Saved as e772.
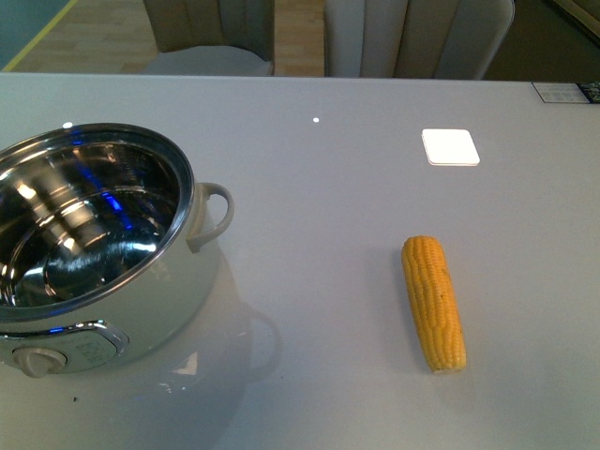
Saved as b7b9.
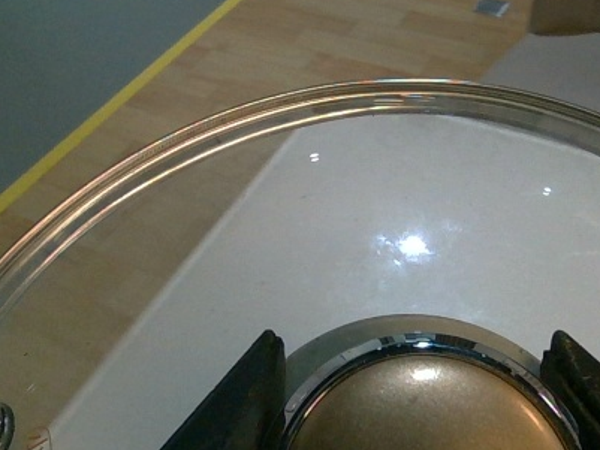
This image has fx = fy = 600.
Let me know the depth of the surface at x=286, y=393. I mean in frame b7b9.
82 mm

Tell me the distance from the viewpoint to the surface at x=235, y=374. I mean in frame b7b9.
83 mm

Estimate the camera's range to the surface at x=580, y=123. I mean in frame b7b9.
172 mm

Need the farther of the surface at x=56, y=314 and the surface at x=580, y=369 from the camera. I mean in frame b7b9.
the surface at x=56, y=314

